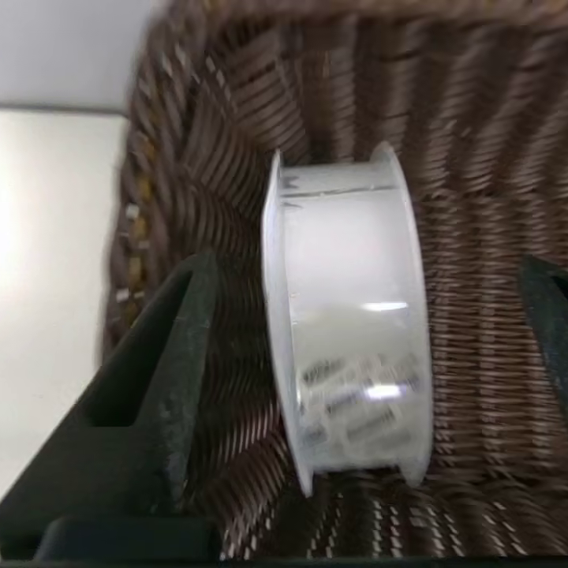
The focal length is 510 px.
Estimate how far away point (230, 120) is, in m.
0.173
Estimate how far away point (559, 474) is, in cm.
21.8
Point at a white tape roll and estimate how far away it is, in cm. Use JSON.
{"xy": [341, 315], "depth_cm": 12.6}
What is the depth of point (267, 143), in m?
0.196
